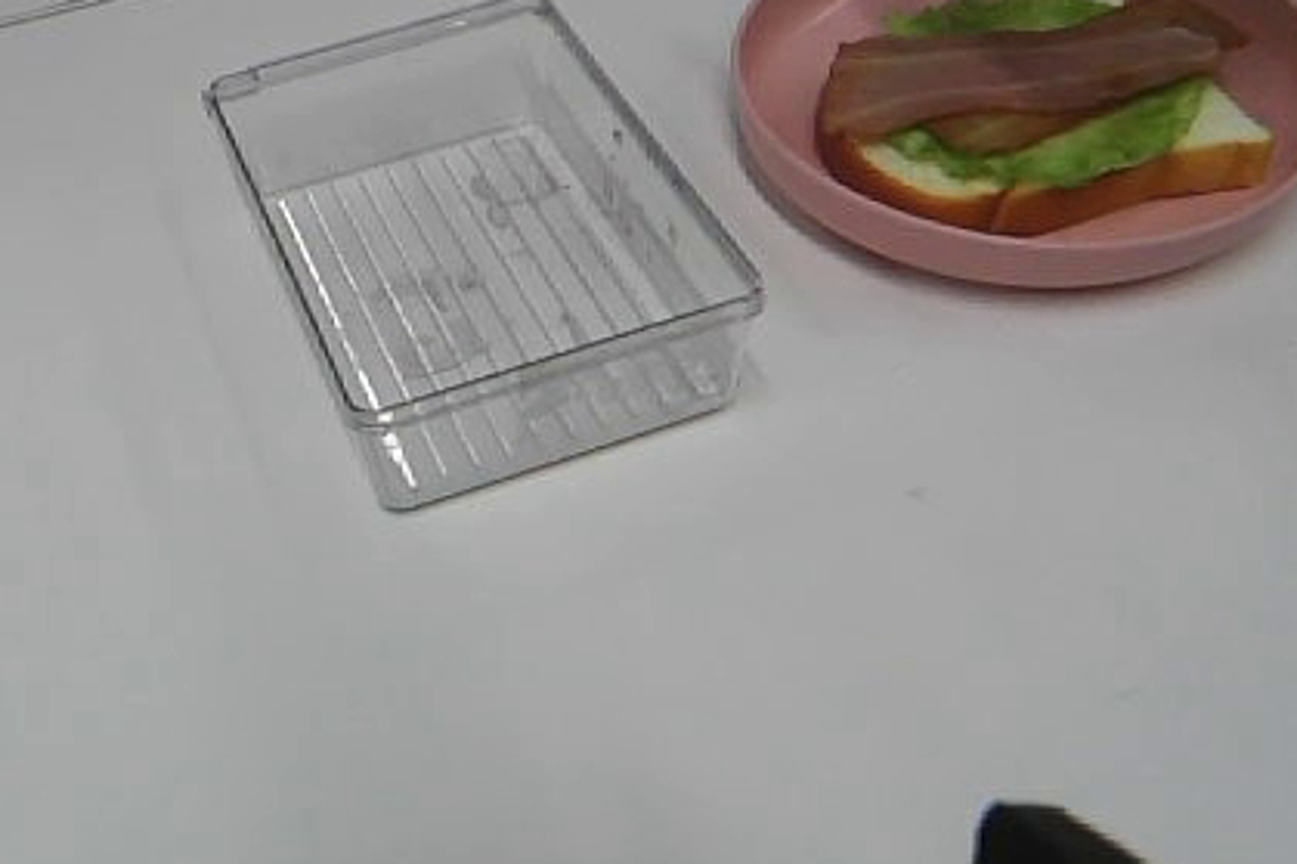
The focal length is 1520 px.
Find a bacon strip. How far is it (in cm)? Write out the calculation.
Pixel: (886, 88)
Edges: (823, 98), (1240, 34)
Size in the image = √((1240 − 823)² + (98 − 34)²) = 422 px
True size ≈ 14.8 cm
Distance from the camera = focal length × true size / size in the image = 1520 × 14.8 / 422 = 53.3 cm
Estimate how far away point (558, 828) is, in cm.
40.0
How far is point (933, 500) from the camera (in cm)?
46.5
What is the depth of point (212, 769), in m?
0.420
